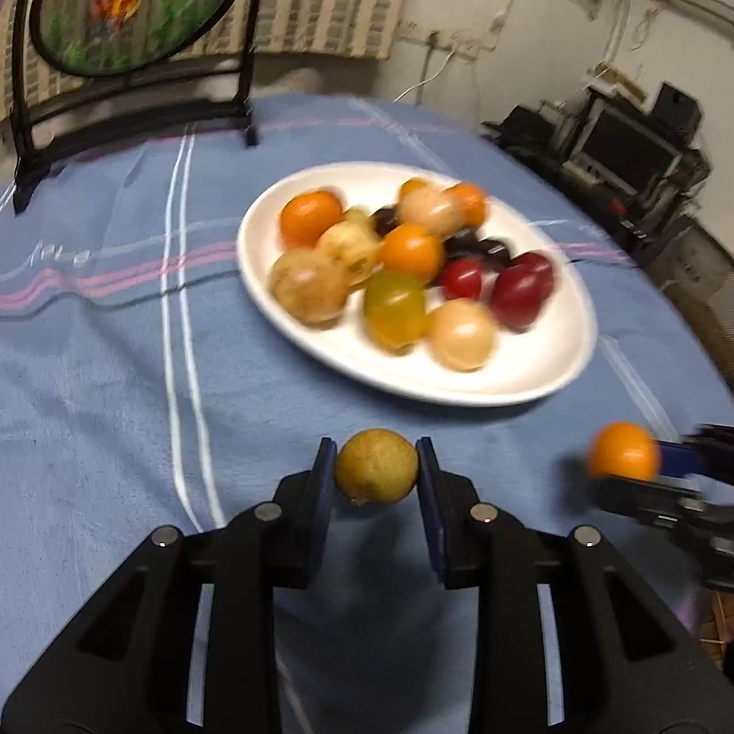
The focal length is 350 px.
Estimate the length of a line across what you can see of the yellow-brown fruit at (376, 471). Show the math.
Physical span ~ 2.6 cm
Opposite edges: (376, 428), (376, 504)
Span in pixels = 504 - 428 = 76 px
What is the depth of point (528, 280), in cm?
20.6
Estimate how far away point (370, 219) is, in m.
0.239
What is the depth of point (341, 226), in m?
0.200
